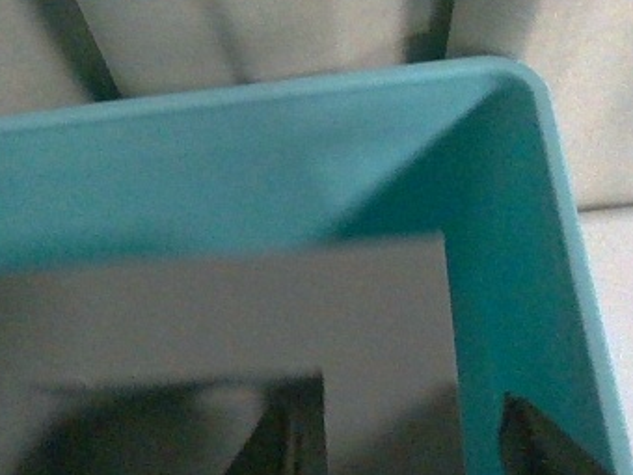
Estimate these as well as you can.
Between the spot at <412, 138> and the spot at <94, 300>, the more distant from the lens is the spot at <412, 138>.
Between the spot at <380, 122> and the spot at <328, 205>, the more distant from the lens is the spot at <328, 205>.
Between the spot at <211, 416> and the spot at <60, 209>, the more distant from the lens is the spot at <60, 209>.
The distance from the spot at <412, 138> to the spot at <332, 187> is 1.0 inches.
The spot at <332, 187> has a depth from the camera of 7.7 inches.
As the crow flies, the spot at <94, 300> to the spot at <380, 122> is 3.5 inches.
